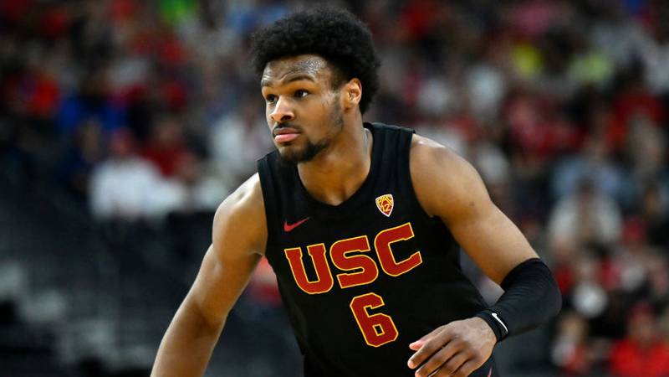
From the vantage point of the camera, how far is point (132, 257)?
10094 millimetres

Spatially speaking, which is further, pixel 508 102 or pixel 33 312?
pixel 508 102

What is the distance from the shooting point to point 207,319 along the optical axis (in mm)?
4879

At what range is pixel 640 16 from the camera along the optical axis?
43.5 ft

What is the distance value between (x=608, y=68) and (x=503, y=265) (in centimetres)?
880

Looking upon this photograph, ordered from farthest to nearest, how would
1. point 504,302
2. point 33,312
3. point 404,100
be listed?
point 404,100 → point 33,312 → point 504,302

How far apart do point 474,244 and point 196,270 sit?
615 centimetres

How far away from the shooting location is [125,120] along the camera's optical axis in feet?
36.8

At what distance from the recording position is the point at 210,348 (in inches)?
192

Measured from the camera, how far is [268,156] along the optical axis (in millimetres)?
4820

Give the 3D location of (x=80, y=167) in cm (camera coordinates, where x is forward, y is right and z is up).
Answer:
(1070, -243, 20)

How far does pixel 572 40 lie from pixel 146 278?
19.3ft

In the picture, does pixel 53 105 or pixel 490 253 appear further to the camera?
pixel 53 105

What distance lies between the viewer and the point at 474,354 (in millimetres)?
3850

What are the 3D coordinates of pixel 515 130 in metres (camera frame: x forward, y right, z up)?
(11.77, 1.91, 0.61)

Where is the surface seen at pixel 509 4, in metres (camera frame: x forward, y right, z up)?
(13.71, 2.15, 2.25)

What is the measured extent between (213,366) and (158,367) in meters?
5.19

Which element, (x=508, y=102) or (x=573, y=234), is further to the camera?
(x=508, y=102)

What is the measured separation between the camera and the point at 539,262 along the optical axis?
14.6ft

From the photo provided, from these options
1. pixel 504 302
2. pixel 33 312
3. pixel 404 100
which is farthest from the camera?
pixel 404 100

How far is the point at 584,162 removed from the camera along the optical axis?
1122cm

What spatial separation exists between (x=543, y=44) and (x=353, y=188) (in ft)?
29.4

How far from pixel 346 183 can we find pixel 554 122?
7.85 meters
